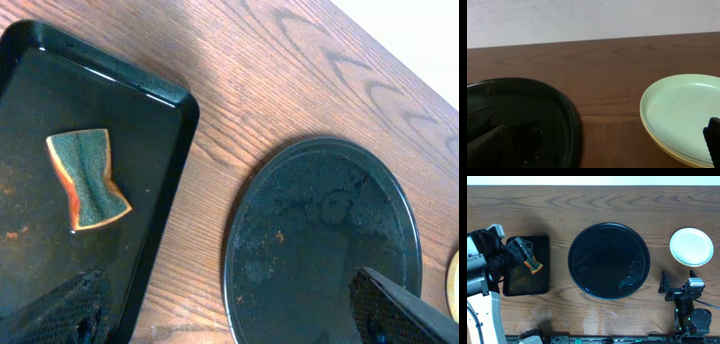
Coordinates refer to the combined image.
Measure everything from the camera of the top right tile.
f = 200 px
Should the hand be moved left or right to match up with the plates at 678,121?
Right.
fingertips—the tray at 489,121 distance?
32.1 centimeters.
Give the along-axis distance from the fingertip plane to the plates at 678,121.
16.7 centimeters.
